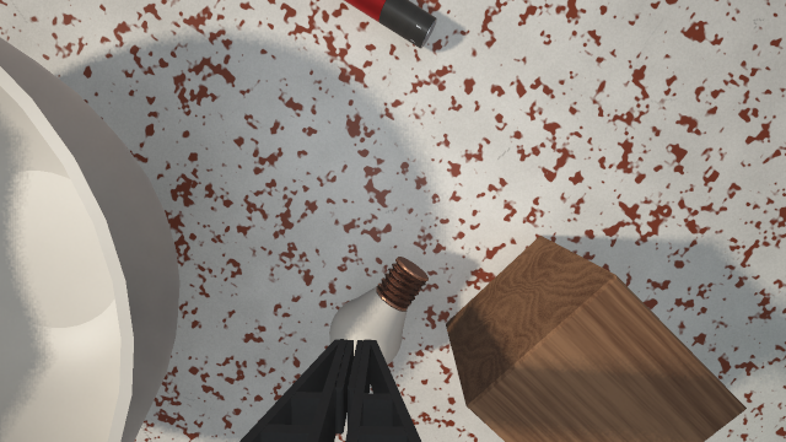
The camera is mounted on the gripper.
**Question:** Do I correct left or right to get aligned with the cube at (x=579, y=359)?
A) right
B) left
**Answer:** A

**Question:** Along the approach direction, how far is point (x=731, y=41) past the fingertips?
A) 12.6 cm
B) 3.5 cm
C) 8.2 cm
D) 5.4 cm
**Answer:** B

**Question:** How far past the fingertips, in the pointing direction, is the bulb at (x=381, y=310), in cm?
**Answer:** 1.7 cm.

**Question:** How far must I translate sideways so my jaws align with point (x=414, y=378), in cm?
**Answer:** Right 2.0 cm.

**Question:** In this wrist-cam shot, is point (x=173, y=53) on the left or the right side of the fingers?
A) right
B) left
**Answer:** B

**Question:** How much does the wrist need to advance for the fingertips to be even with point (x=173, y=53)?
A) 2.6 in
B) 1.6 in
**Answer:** B

